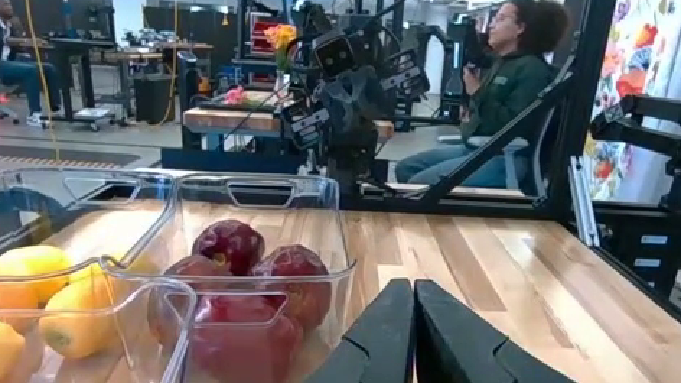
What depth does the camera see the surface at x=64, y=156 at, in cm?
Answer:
approx. 421.9 centimetres
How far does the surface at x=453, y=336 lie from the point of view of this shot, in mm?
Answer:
approx. 74 millimetres
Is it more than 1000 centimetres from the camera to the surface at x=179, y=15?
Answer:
no
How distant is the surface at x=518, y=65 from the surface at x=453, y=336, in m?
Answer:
approx. 2.070 metres
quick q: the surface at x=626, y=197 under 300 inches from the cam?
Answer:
yes
